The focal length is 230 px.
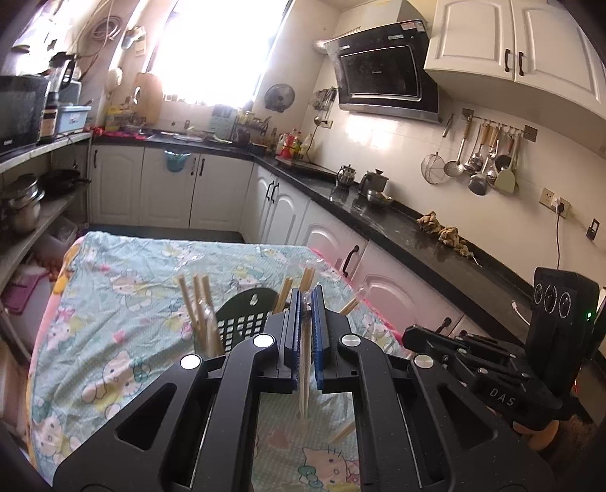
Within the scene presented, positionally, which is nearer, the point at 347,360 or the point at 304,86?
the point at 347,360

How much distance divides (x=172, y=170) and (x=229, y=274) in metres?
1.174

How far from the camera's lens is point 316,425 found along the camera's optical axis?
26.9cm

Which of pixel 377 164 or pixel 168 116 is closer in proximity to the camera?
pixel 377 164

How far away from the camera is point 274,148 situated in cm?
203.8

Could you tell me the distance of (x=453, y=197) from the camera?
37.88 inches

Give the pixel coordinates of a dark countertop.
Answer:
(398, 223)

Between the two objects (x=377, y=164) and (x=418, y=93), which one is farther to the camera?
(x=377, y=164)

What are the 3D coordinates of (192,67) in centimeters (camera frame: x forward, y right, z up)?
(148.9, -99.4, 156.3)

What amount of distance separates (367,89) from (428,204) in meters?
0.873

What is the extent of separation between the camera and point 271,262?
66.4cm

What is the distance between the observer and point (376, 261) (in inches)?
27.76

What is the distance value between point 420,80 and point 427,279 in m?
1.048

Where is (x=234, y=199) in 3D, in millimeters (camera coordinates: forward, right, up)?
(1703, -516, 318)

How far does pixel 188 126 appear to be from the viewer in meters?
1.678

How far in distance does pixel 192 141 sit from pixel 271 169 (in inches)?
26.75

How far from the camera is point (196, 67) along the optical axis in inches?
59.19

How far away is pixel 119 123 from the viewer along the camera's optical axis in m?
1.250

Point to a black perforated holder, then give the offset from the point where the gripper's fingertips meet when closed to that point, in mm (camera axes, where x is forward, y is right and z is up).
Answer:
(242,322), offset (171, -82, -77)
